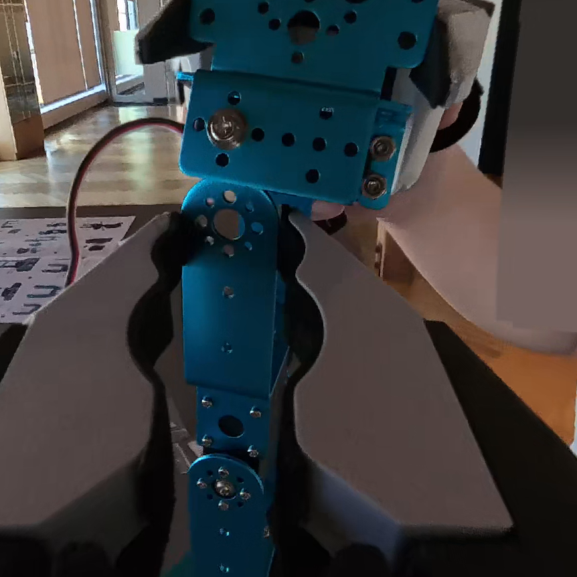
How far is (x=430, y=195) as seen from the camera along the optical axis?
34.0 centimetres

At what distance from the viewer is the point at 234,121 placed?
0.122 m

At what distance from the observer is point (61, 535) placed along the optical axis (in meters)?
0.063

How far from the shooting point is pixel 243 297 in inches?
5.35

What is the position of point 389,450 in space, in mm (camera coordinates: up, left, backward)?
(-22, -13, -75)

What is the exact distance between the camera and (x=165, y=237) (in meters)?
0.116

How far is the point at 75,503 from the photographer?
64 millimetres

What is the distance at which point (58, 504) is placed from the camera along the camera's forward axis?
0.064 meters

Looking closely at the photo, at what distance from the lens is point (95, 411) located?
0.250 ft

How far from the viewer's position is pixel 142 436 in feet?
0.240
